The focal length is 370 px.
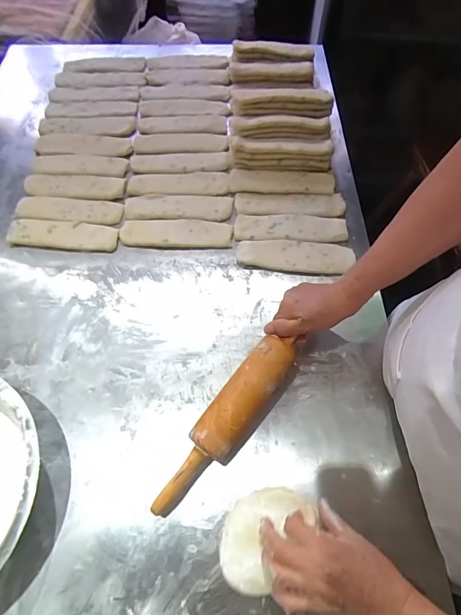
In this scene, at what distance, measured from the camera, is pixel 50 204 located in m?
0.694

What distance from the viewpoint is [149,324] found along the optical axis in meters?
0.596

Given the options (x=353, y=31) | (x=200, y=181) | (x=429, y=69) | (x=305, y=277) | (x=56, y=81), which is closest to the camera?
(x=305, y=277)

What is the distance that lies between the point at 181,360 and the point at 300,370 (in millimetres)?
180

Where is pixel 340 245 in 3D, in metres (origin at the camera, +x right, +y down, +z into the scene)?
(0.196, -0.110, 0.665)

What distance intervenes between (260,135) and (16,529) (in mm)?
734

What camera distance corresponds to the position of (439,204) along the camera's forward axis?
0.380 meters

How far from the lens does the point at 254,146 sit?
73.1cm

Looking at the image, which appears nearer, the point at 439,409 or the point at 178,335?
the point at 439,409

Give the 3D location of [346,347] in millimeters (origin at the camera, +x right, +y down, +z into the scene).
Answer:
(180, 62, 576)

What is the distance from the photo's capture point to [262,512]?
1.508 feet

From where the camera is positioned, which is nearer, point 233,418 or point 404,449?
point 233,418

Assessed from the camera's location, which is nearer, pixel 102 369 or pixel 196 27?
pixel 102 369

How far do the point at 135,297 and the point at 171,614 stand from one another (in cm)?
42.3

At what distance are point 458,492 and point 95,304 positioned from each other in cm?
53.4

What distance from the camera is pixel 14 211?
2.307ft

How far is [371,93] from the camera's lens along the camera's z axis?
1.220 meters

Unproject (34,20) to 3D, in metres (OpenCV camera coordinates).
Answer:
(-0.547, -0.799, 1.040)

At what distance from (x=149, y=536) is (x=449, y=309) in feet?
1.404

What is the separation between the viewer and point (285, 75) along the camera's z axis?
0.874 metres

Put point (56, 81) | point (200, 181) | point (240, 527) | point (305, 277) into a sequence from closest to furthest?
1. point (240, 527)
2. point (305, 277)
3. point (200, 181)
4. point (56, 81)

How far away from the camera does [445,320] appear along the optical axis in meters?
0.358

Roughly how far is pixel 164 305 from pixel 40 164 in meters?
0.426
